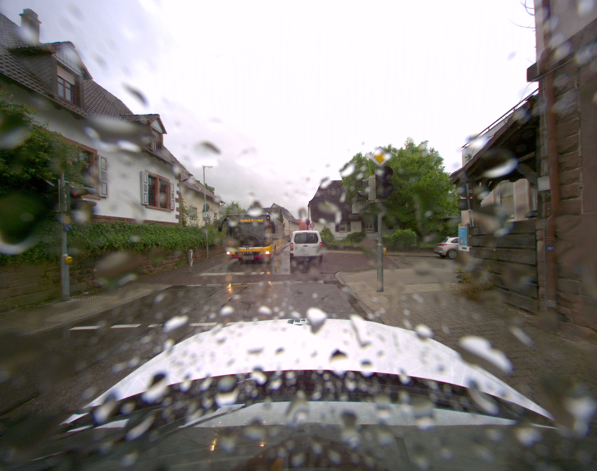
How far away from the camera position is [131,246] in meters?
8.57

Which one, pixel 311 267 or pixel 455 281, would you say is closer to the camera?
pixel 455 281

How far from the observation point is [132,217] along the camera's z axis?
1145 centimetres

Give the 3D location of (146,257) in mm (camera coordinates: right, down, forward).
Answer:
(-6581, 954, 9423)

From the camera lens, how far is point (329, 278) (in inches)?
319

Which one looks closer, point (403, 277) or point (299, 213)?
point (403, 277)

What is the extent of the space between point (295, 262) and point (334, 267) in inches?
83.4

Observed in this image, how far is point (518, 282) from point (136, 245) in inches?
450

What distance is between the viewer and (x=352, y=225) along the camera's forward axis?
98.2ft

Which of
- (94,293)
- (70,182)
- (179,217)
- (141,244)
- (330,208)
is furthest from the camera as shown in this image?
(330,208)

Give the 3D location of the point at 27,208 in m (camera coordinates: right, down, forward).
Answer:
(-7.15, -0.67, 5.81)

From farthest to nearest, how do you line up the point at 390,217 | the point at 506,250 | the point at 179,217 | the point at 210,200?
1. the point at 210,200
2. the point at 390,217
3. the point at 179,217
4. the point at 506,250

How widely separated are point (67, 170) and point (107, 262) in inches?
141

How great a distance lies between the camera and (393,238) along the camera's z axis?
62.8ft

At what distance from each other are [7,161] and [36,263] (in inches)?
103

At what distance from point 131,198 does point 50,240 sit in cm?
641

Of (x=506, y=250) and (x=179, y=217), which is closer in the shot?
(x=506, y=250)

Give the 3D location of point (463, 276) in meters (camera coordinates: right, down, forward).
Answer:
(3.69, 0.96, 5.12)

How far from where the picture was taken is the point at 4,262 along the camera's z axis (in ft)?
16.3

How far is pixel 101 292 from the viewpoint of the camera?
697 centimetres

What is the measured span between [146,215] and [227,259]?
5119mm

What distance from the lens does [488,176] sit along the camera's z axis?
4.57 metres

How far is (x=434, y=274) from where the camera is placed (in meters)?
8.21
